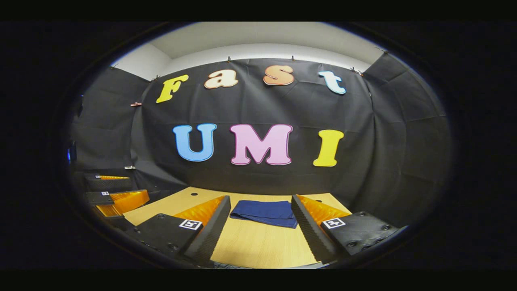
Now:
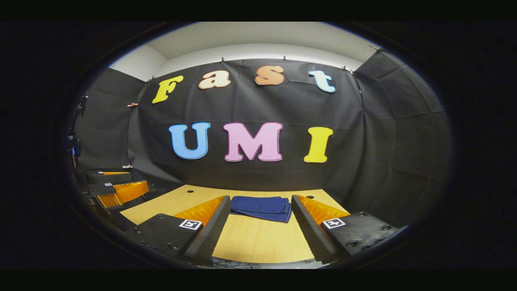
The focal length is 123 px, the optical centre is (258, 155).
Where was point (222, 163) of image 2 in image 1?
[228, 166]
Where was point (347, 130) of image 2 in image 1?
[357, 133]
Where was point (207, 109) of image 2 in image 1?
[213, 109]
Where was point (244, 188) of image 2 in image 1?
[251, 191]
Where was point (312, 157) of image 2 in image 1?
[322, 161]
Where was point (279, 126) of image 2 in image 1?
[289, 128]
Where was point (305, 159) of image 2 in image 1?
[314, 163]
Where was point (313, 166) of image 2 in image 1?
[322, 170]
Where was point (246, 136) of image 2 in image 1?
[254, 138]
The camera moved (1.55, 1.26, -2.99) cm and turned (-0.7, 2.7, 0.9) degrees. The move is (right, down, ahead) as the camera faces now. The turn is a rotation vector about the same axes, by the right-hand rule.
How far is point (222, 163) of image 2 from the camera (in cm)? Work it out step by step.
Same point in image 1: (228, 166)
Lens distortion: small
With the camera's turn undone = (228, 166) rotated by (0.7, -2.7, -0.9) degrees = (222, 165)
Shift in y = 165 - 163 = 2 px, too small to triangulate
Estimated depth ≈ 76.6 cm
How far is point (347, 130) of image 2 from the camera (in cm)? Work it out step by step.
Same point in image 1: (357, 133)
Lens distortion: too large to triangulate
Estimated depth ≈ 64.5 cm
